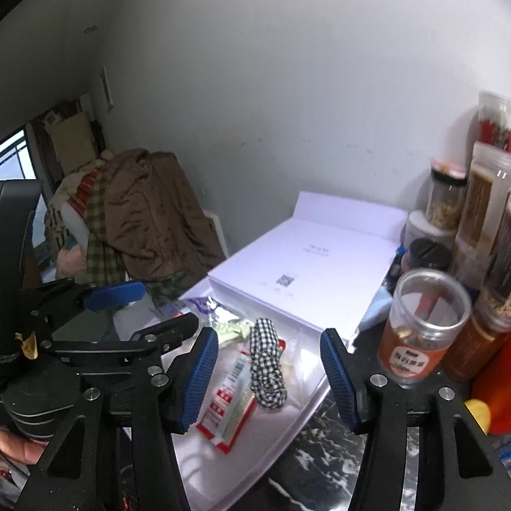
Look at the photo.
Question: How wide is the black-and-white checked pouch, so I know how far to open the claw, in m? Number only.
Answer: 0.027

